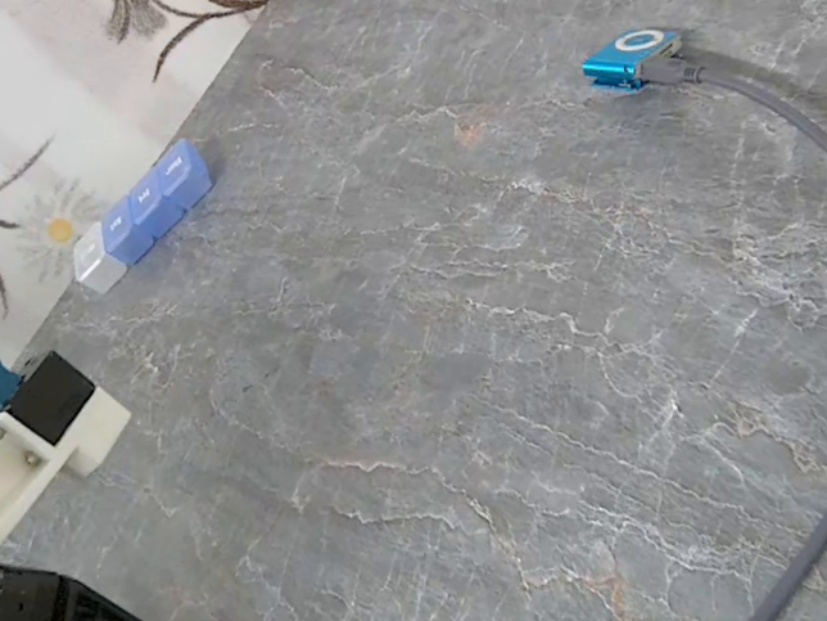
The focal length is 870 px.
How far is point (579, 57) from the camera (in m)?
0.453
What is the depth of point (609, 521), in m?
0.326
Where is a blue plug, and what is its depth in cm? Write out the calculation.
Location: (613, 66)
Edge pixels: (597, 85), (673, 32)
Span in the image = √((673 − 597)² + (85 − 32)²) = 93 px
Physical span ≈ 4.2 cm
Distance = focal length × physical span ÷ span in the image = 870 × 4.2 ÷ 93 = 39.3 cm
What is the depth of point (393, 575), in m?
0.370
